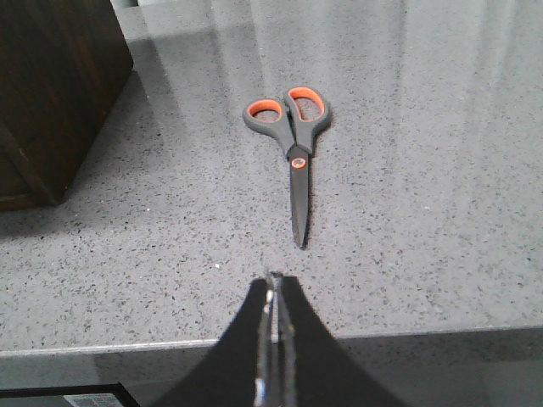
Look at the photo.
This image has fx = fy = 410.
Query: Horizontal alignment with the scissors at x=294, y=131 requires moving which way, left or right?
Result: right
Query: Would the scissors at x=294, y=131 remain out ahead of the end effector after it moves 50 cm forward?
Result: no
